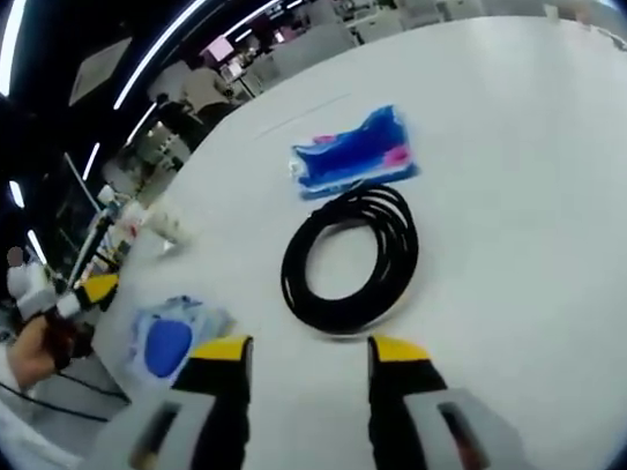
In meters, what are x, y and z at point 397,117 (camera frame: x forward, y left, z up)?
(0.210, -0.084, 0.117)

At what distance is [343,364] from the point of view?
0.137m

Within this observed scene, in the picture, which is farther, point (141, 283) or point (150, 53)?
point (150, 53)

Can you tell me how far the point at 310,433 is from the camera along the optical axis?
0.376ft

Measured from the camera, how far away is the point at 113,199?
0.328 meters

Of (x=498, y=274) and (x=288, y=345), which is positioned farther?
(x=288, y=345)

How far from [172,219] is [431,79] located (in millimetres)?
487

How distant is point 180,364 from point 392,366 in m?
0.221

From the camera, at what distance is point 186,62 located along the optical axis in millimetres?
3771

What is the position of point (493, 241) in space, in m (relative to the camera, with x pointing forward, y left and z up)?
(0.129, -0.120, -0.005)

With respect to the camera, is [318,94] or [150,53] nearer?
[318,94]

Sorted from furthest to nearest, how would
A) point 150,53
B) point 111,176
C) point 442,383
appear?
point 111,176, point 150,53, point 442,383

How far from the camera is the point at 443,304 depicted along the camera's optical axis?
0.128 m

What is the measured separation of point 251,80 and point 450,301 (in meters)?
3.994

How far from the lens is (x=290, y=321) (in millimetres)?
178

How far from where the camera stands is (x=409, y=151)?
0.213m

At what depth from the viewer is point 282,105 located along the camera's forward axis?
0.607 metres

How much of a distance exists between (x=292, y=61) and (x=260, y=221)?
129.1 centimetres

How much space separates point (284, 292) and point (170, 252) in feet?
1.088

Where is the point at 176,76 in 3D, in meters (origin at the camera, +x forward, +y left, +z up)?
(3.866, 3.020, 3.509)

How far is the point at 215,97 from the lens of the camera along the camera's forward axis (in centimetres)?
218.0

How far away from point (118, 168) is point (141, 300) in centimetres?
584.7

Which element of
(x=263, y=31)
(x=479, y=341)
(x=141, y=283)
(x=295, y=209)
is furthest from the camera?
(x=263, y=31)
